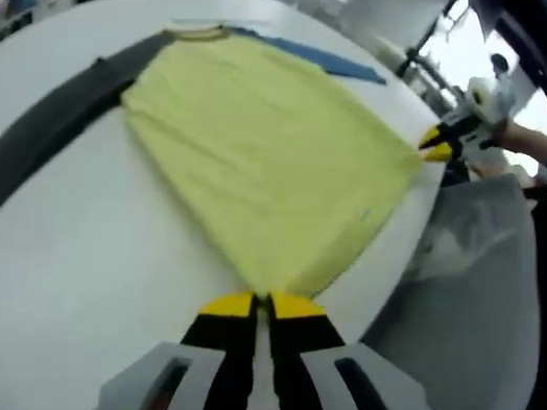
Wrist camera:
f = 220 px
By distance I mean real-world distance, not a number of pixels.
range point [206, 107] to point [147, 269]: 0.157 meters
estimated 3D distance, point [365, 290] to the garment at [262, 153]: 0.151 meters
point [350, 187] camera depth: 0.212 meters
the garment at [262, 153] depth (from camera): 0.188 meters
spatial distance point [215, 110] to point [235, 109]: 0.021 meters
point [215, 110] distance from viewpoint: 0.199 meters
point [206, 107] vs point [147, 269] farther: point [206, 107]
